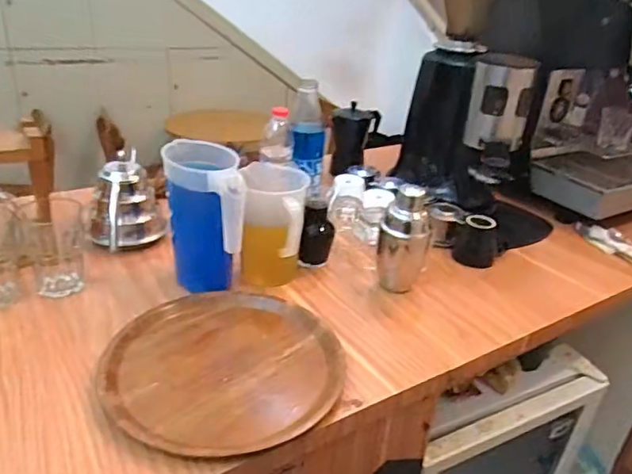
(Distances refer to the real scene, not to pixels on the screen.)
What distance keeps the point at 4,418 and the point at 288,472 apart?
0.315 m

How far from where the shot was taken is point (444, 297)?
86.1 cm

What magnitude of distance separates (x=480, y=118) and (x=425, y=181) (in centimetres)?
19.7

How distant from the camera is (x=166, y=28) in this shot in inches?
100.10

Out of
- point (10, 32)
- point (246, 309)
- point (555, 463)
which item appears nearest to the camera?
point (246, 309)

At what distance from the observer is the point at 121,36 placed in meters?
2.431

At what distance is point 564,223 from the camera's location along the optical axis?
1149mm

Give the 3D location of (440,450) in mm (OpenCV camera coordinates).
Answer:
(197, 338, 831)

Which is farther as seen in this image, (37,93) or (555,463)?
(37,93)

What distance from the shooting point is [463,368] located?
716 millimetres

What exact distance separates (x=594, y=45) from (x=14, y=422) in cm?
132.6

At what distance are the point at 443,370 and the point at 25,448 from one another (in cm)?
49.5

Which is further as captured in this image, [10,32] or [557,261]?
[10,32]

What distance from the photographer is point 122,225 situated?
0.903 m

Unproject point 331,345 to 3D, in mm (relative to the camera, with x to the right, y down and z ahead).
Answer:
(21, 146, 703)

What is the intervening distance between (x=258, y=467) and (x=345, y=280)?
0.372 meters

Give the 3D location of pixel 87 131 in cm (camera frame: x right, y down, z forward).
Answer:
(-105.4, -48.9, 243.0)

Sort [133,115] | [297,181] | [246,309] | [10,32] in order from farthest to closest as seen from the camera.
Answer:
[133,115] → [10,32] → [297,181] → [246,309]

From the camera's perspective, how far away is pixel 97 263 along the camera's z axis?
86.1cm

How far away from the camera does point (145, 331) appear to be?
697 mm

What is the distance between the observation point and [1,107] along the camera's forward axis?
7.238ft

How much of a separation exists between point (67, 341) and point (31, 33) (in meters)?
1.995
